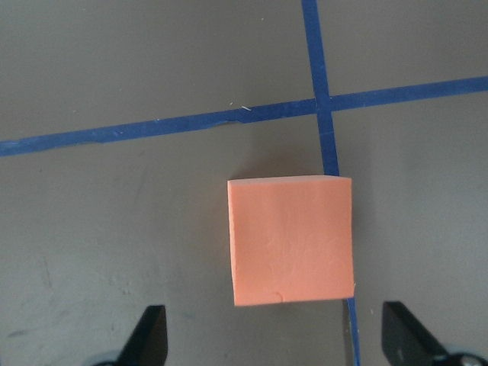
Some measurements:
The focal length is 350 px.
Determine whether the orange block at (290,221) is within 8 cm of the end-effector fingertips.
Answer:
yes
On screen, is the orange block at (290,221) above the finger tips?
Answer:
yes
